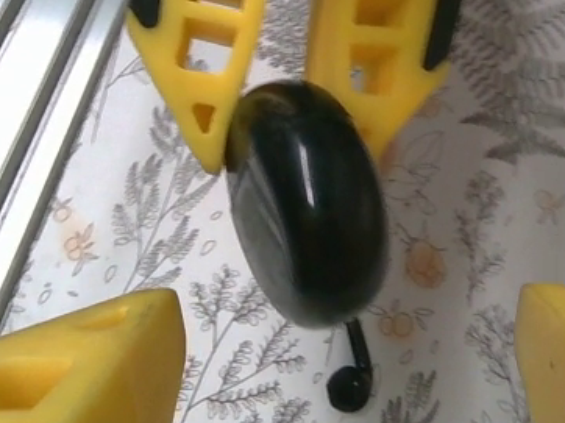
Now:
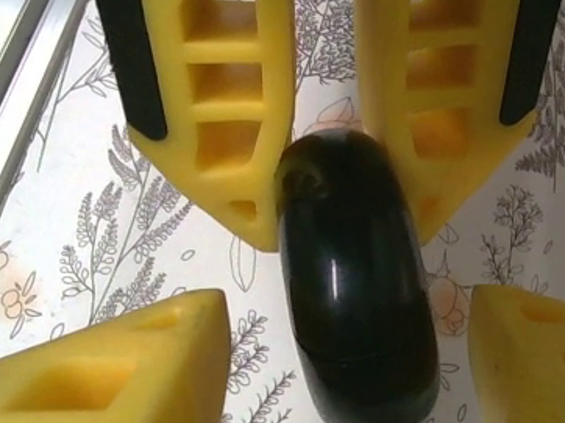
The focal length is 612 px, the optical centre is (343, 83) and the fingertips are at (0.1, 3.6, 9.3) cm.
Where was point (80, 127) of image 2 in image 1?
[127, 108]
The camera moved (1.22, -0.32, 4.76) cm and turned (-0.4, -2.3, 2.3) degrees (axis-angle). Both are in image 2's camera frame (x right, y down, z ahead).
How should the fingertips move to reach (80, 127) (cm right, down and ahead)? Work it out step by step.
Same point in image 1: (127, 108)
Lens distortion: small
Corrected for the turn = (127, 108) rotated by (0.4, 2.3, -2.3) degrees = (155, 111)
Disparity in x = 155 - 80 = 75 px
Pixels from centre = 155 - 343 = -188 px
Depth = (focal length × move right - pixels from centre × move ahead) / disparity = (612 × 1.22 - (-188) × 4.76) / 75 = (746.64 - (-894.88)) / 75 = 1641.52 / 75 = 21.9 cm
Right of the camera = (x - centre x) × depth / focal length = (80 - 343) × 21.9 / 612 = -9.4 cm
Down from the camera = (y - centre y) × depth / focal length = (127 - 83) × 21.9 / 612 = 1.6 cm
Offset = (right, down, depth) - fingertips = (-9.4, 1.6, 21.9) - (0.1, 3.6, 9.3) = (-9.5, -2.0, 12.6) cm
If I closed now, would that point be between the fingertips? no
